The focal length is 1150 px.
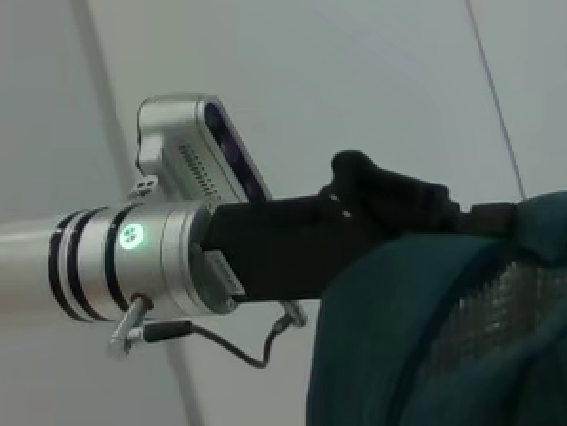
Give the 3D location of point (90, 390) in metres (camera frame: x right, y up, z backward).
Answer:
(-0.256, -0.237, -1.536)

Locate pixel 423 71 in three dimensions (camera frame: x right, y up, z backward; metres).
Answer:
(0.110, 0.112, -0.903)

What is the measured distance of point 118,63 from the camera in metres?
1.460

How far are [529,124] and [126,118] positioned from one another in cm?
76.9

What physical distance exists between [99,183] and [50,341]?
21.9cm

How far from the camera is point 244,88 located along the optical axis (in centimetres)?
116.2

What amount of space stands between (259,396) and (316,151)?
1.256 ft

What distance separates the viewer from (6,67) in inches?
60.23

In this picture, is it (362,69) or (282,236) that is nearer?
(282,236)

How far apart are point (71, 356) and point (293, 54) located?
64.7cm

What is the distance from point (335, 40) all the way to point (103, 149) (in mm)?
631

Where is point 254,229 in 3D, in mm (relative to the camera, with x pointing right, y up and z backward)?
(-15, -8, -589)

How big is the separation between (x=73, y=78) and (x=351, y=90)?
653mm

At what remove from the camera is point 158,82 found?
1364 millimetres

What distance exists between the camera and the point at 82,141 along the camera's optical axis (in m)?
1.549

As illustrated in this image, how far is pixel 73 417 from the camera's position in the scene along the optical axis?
1529 mm

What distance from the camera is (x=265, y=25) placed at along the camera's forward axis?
1093 millimetres

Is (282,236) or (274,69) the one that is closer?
(282,236)

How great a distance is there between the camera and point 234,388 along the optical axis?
55.03 inches

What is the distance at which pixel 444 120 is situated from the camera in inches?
35.29
